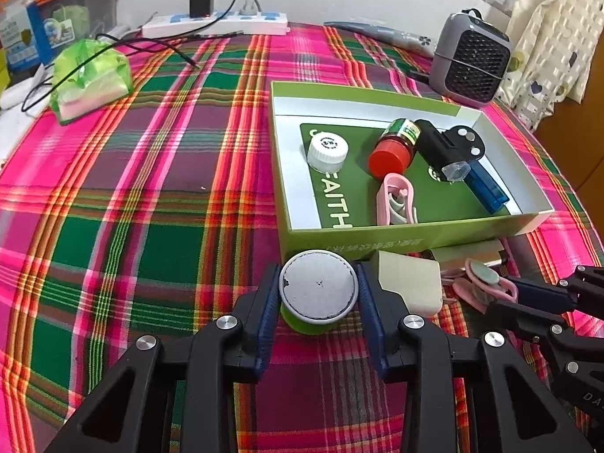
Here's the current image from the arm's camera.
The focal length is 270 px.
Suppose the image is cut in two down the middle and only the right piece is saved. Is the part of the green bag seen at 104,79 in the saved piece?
no
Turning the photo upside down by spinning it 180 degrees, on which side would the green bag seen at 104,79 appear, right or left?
right
